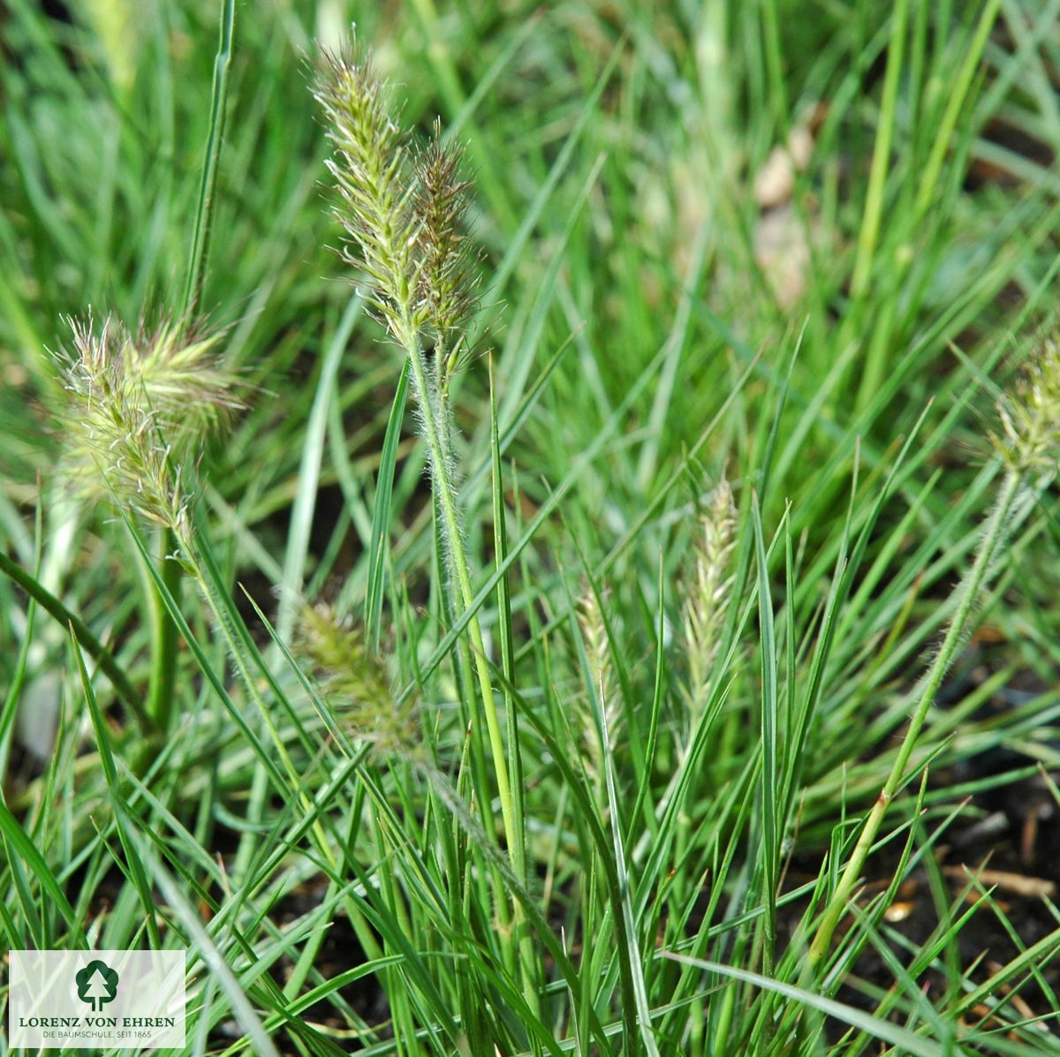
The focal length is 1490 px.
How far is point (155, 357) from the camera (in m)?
0.409
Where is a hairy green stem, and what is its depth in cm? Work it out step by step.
Position in the image: (465, 580)
Endpoints: (409, 318), (519, 877)
Size in the image = sqrt((519 - 409)**2 + (877 - 318)**2) = 570 px
Actual size ~ 13.2 cm
Distance from the camera = focal length * actual size / size in the image = 1490 * 13.2 / 570 = 34.5 cm
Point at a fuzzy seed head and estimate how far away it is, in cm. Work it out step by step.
Position in the image: (370, 180)
Endpoints: (343, 51), (399, 335)
Size in the image = sqrt((399 - 343)**2 + (335 - 51)**2) = 289 px
Actual size ~ 6.4 cm
Distance from the camera = focal length * actual size / size in the image = 1490 * 6.4 / 289 = 33.0 cm
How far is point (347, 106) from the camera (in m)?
0.318
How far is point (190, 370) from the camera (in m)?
0.412
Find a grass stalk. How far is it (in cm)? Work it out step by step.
Position in the image: (919, 713)
Endpoints: (813, 968), (1017, 472)
Size in the image = sqrt((1017 - 813)**2 + (968 - 472)**2) = 536 px
Actual size ~ 12.8 cm
Distance from the camera = focal length * actual size / size in the image = 1490 * 12.8 / 536 = 35.6 cm
